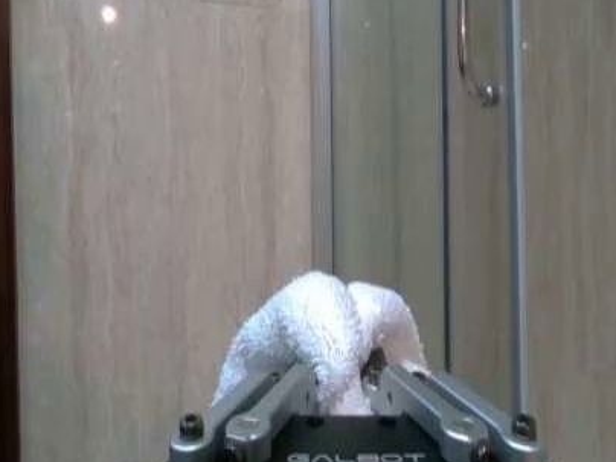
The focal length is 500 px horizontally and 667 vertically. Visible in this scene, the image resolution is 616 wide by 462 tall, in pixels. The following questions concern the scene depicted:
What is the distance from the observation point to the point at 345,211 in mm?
899

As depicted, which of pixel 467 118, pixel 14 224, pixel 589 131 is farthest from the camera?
pixel 589 131

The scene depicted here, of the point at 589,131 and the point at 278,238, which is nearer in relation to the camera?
the point at 278,238

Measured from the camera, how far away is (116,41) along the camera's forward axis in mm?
833

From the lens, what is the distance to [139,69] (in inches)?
33.29

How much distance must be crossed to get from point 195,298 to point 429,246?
1.450ft

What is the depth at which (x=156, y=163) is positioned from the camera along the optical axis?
860mm

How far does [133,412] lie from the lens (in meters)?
0.86

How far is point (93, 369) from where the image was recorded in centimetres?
84.0

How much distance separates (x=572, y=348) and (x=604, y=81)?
49.5 centimetres

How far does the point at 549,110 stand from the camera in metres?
1.14

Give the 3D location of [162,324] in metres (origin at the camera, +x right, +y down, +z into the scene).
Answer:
(-0.252, 0.120, 0.873)

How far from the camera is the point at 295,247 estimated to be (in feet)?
3.10

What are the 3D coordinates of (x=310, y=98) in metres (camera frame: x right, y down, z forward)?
(0.005, -0.191, 0.940)

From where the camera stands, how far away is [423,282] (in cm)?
65.3

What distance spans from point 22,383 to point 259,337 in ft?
2.54

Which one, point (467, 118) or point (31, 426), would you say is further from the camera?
point (31, 426)

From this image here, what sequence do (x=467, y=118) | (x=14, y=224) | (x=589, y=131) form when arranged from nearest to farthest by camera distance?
(x=467, y=118) → (x=14, y=224) → (x=589, y=131)

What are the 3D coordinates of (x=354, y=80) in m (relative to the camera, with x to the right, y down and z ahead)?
(0.084, -0.203, 0.878)

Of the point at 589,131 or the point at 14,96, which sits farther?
the point at 589,131

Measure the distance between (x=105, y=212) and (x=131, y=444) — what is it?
30.0 centimetres

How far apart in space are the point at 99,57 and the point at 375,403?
79.6 centimetres

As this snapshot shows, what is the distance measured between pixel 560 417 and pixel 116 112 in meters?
1.09
